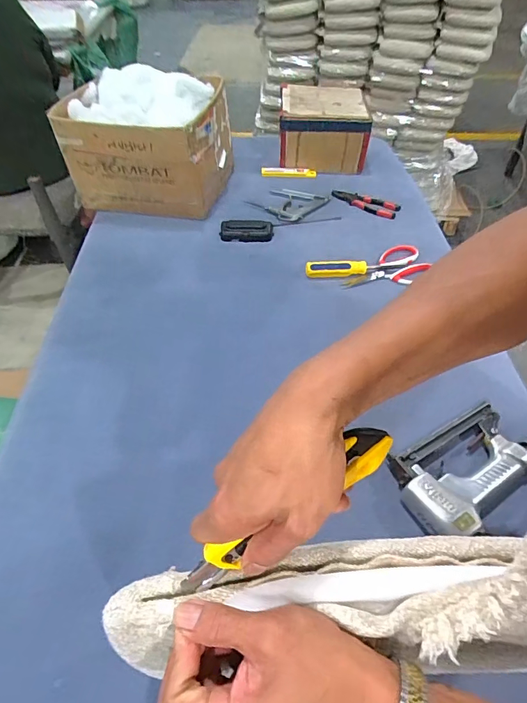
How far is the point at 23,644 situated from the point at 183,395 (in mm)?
320

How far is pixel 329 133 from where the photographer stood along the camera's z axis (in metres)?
0.973

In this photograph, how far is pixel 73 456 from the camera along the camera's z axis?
55.2cm

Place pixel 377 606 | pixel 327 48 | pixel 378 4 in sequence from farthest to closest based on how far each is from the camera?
pixel 327 48
pixel 378 4
pixel 377 606

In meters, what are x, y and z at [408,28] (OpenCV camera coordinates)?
(0.525, -1.169, 1.496)

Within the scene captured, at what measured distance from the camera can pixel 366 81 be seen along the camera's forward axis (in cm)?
163.8

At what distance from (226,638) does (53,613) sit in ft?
0.944

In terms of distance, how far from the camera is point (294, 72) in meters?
1.726

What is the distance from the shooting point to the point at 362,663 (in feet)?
0.786

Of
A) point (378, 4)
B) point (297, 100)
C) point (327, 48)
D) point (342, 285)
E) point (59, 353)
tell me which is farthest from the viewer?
point (327, 48)

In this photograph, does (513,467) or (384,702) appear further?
(513,467)

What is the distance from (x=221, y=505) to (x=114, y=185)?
2.692 ft

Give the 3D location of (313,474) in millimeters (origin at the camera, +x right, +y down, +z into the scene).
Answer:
(27, 68, 227)

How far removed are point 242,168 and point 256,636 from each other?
1.087 metres

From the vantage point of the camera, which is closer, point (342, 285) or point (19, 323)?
point (342, 285)

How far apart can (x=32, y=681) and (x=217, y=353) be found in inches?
16.74

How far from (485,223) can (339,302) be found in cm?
201.7

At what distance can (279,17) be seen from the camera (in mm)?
1530

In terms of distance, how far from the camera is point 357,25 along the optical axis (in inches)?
60.31

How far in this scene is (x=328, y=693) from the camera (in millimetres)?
230

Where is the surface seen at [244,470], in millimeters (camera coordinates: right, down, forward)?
(-11, 69, 239)

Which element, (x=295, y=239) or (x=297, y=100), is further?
(x=297, y=100)

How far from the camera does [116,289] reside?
2.567ft
